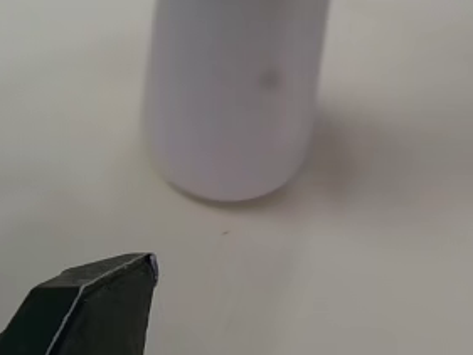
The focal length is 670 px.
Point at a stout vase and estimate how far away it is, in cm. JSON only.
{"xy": [236, 24], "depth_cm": 23.3}
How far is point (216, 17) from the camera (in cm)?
23.3
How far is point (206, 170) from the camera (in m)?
0.292
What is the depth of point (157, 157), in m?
0.309
